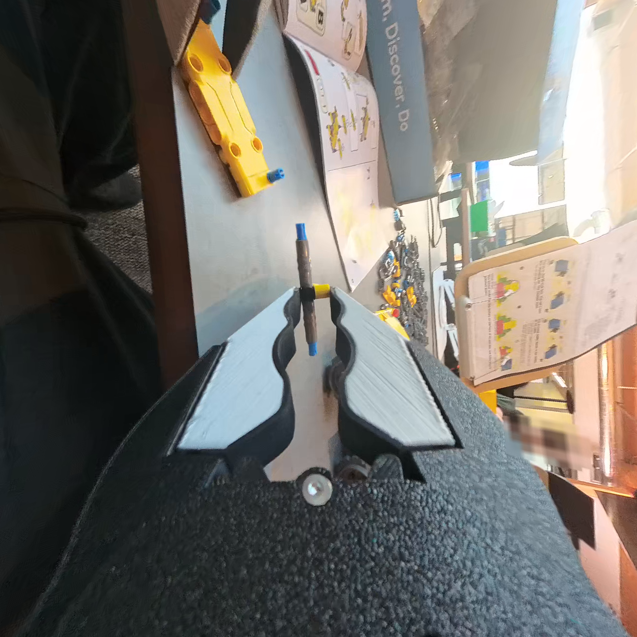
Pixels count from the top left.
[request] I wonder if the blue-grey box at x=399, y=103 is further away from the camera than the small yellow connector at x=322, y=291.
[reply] yes
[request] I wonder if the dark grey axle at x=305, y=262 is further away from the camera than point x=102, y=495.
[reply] yes
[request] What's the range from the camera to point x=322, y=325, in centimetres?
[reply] Looks like 20.4 centimetres.
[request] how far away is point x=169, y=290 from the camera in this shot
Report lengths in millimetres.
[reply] 120 millimetres.
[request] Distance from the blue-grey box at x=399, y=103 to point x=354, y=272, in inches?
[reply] ~8.6 inches
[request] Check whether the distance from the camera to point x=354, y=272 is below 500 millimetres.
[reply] yes
